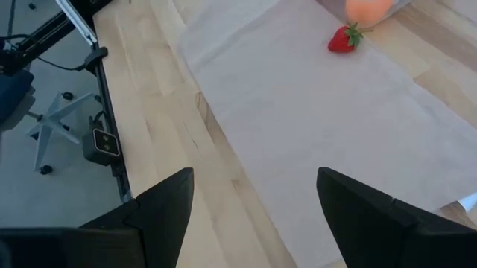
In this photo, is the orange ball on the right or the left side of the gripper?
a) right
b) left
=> a
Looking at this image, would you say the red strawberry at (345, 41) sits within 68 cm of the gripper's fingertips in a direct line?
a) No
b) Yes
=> b
